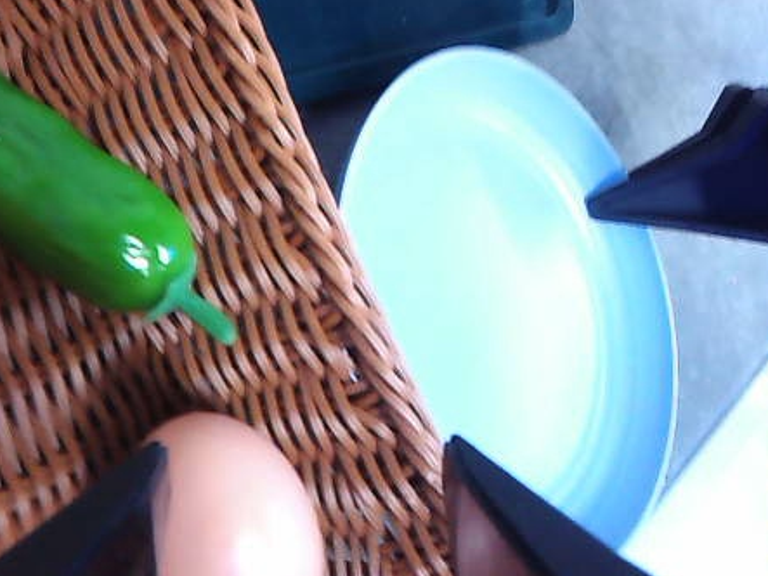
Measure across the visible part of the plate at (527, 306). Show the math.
Real span ≈ 20.1 cm
Edges: (425, 60), (630, 532)
Apparent span = sqrt((630 - 425)^2 + (532 - 60)^2) = 515 px
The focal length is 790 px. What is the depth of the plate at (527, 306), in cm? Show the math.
Distance = focal length * real span / apparent span = 790 * 20.1 / 515 = 30.8 cm
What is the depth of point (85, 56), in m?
0.205
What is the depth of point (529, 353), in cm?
33.0
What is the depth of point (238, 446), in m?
0.188
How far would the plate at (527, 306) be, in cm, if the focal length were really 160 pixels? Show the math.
Distance = focal length * real span / apparent span = 160 * 20.1 / 515 = 6.2 cm
